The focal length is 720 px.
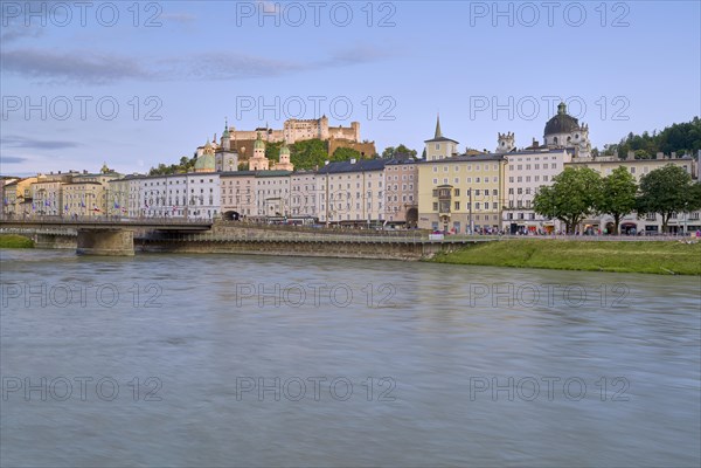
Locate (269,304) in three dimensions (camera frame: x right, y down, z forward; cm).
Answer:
(-421, 366, 3750)

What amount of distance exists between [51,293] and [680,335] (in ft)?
108

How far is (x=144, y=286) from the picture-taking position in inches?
1853

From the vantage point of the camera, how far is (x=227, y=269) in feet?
210

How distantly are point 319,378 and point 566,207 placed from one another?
209ft

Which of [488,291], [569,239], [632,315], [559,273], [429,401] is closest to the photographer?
[429,401]

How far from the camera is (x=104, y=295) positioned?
4109 cm

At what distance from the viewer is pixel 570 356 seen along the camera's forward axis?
79.9 ft

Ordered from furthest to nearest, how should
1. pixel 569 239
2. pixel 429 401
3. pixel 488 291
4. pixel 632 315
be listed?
pixel 569 239 > pixel 488 291 > pixel 632 315 > pixel 429 401

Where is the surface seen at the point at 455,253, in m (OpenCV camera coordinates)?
(10.49, 1.93, 72.56)

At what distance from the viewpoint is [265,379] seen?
2055 centimetres

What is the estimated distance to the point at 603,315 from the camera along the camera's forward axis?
33.7m

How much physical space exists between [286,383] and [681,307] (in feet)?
80.8

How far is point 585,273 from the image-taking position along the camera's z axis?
58.0m

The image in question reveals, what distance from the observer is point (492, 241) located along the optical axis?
72.9 meters

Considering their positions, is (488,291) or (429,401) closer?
(429,401)

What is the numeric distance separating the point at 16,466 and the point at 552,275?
47.3m

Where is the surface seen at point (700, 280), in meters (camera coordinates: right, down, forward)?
(24.66, 3.25, 51.00)

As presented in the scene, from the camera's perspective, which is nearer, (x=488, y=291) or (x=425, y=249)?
(x=488, y=291)

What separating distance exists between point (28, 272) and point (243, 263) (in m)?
21.5

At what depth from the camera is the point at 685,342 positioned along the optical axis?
88.1 feet

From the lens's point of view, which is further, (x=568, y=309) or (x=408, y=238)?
(x=408, y=238)

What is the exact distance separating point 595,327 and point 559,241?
39.1 m
